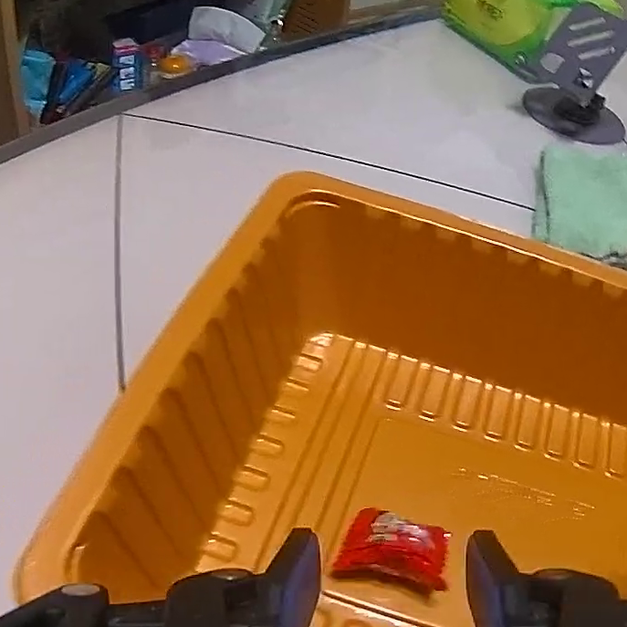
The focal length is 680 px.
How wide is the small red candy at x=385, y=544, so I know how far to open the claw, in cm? roughly 2.2 cm
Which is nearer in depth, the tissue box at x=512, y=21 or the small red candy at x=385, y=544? That's the small red candy.
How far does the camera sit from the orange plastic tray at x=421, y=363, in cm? It's roughly 31.6 cm from the lens.
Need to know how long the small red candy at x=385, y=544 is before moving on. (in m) Roughly 0.037 m.
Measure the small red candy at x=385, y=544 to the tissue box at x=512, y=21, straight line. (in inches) About 18.8 in apart.
